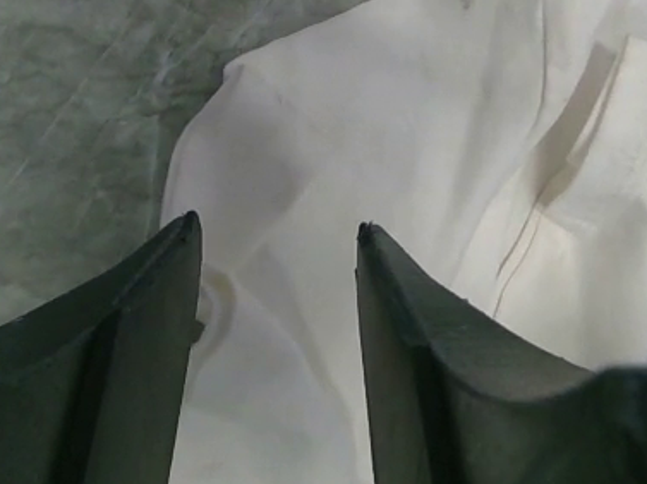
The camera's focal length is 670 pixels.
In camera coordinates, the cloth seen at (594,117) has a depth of 22.6 cm.
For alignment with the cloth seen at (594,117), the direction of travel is right.
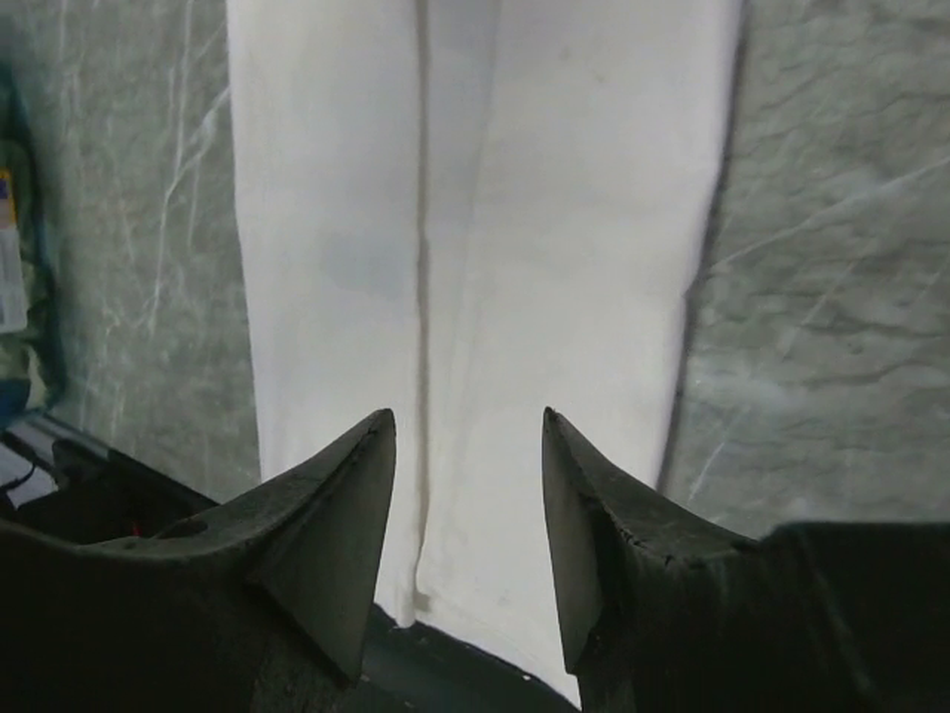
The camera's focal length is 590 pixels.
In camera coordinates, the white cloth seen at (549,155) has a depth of 23.8 cm.
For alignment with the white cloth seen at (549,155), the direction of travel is right.
